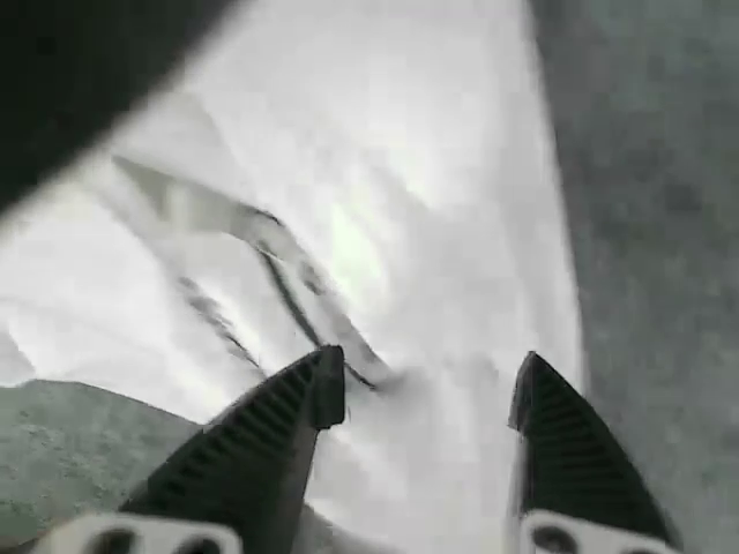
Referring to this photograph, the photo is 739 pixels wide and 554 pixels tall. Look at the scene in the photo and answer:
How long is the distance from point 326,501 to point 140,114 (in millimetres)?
173

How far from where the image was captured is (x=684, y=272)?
193mm

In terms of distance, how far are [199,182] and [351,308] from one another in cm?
6.8

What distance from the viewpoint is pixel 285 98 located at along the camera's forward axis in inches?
6.94

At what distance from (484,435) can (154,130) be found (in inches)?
6.59

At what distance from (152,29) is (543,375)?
0.157 metres

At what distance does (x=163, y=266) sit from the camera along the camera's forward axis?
18.9 centimetres

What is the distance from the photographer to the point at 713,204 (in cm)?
18.2

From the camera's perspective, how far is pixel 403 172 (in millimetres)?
176

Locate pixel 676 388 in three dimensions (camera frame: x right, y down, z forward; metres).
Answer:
(0.126, 0.047, 0.213)

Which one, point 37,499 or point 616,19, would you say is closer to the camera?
point 616,19

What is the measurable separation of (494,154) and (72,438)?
0.210 meters

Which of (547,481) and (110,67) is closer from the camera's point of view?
(547,481)

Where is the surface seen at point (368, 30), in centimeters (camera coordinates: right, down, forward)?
(0.1, -7.7, 16.7)

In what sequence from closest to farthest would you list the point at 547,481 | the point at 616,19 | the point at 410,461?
1. the point at 547,481
2. the point at 616,19
3. the point at 410,461

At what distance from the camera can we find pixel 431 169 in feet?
0.586

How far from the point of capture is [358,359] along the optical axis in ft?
0.652

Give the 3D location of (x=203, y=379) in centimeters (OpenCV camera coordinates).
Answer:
(-6.5, 4.3, 21.4)

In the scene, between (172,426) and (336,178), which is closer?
(336,178)

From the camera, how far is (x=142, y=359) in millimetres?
210

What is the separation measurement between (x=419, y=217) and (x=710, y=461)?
17.3 cm

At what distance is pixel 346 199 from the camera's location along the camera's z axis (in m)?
0.176

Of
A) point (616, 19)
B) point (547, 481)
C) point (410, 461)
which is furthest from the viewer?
point (410, 461)
